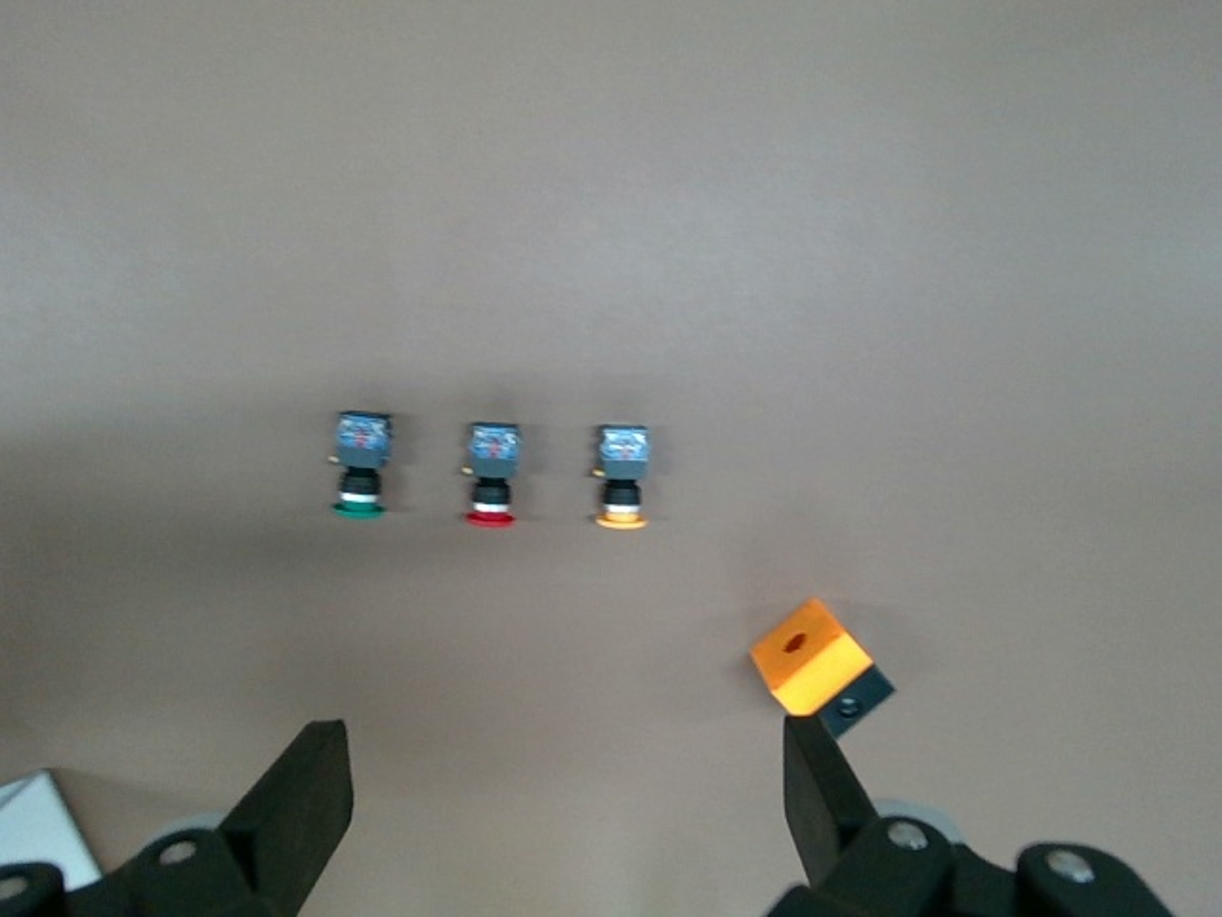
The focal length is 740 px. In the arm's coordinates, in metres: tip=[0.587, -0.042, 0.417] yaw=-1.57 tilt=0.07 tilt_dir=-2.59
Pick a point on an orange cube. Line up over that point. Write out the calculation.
Orange cube: at (812, 652)
Spot straight below the gripper: (577, 446)
Error right in the image ≈ 0.174 m
Error up in the image ≈ -0.150 m
Image right, in the arm's axes = (cos(yaw), sin(yaw)) = (cos(-1.57), sin(-1.57)) = (0.001, -1.000)
Image up, in the arm's axes = (-sin(yaw), cos(yaw)) = (1.000, 0.001)
Move = error right × image right + error up × image up = 0.174 × (0.001, -1.000) + (-0.150) × (1.000, 0.001) = (-0.150, -0.174) m
Target = tip + move = (0.587, -0.042) + (-0.150, -0.174) = (0.437, -0.216) m
Distance to move = √((-0.150)² + (-0.174)²) = 0.230 m
Lined up before the move (within 0.02 m)? 0.230 ≥ 0.02, so no
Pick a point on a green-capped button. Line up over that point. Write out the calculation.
Green-capped button: at (358, 469)
Spot straight below the gripper: (577, 446)
Error right in the image ≈ -0.164 m
Error up in the image ≈ -0.011 m
Image right, in the arm's axes = (cos(yaw), sin(yaw)) = (cos(-1.57), sin(-1.57)) = (0.001, -1.000)
Image up, in the arm's axes = (-sin(yaw), cos(yaw)) = (1.000, 0.001)
Move = error right × image right + error up × image up = -0.164 × (0.001, -1.000) + (-0.011) × (1.000, 0.001) = (-0.011, 0.164) m
Target = tip + move = (0.587, -0.042) + (-0.011, 0.164) = (0.576, 0.122) m
Distance to move = √((-0.011)² + 0.164²) = 0.164 m
Lined up before the move (within 0.02 m)? 0.164 ≥ 0.02, so no
